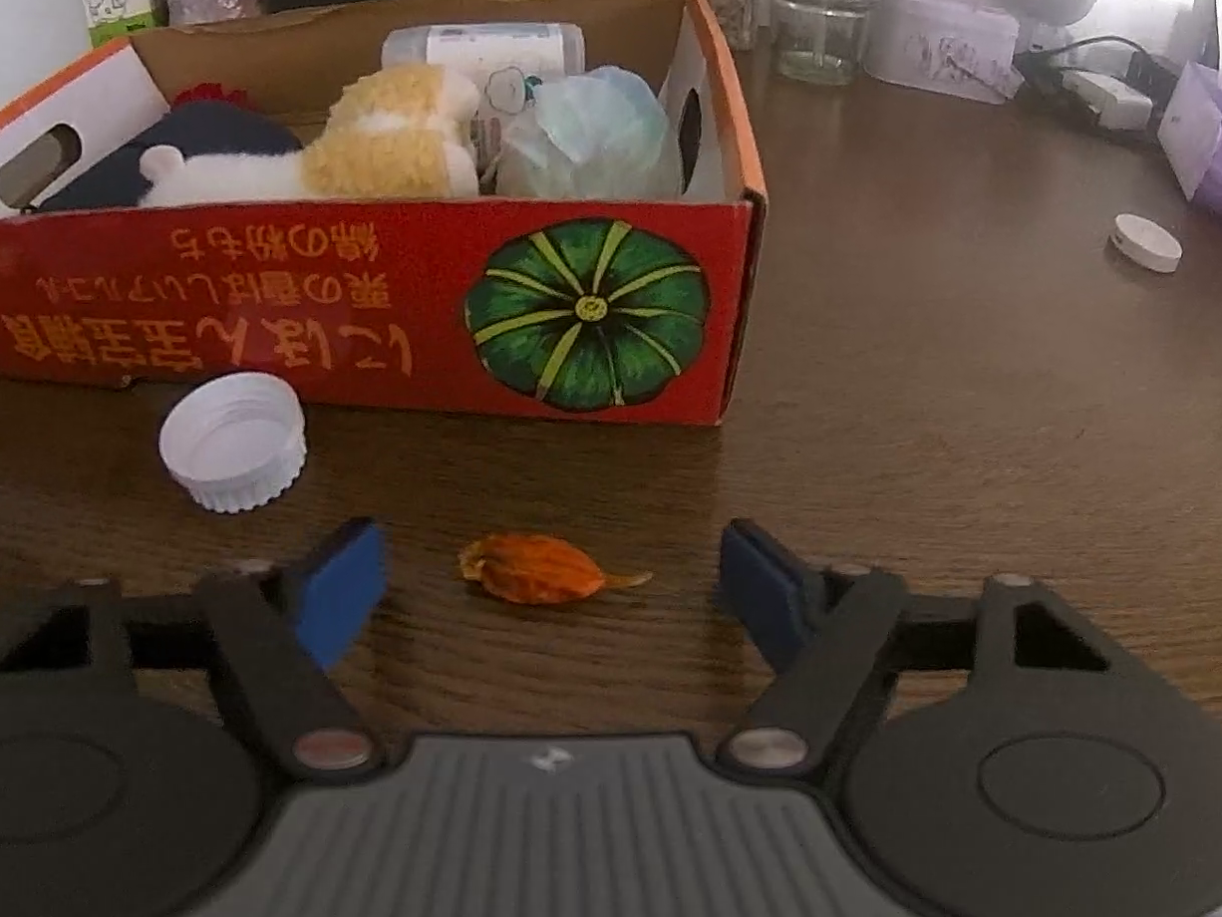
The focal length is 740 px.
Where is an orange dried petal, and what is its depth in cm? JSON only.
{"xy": [538, 569], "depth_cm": 15.7}
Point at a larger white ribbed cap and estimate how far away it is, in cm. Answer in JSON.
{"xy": [234, 442], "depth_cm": 18.4}
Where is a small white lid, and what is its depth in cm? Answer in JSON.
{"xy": [1146, 242], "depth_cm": 26.6}
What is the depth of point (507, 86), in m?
0.28
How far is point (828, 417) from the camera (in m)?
0.20
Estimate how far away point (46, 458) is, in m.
0.20
